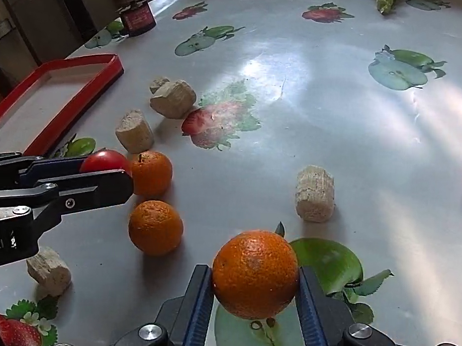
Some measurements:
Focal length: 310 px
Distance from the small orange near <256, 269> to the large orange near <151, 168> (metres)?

approximately 0.131 m

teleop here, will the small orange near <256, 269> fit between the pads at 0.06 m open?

yes

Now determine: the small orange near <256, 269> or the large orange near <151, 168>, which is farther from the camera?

the large orange

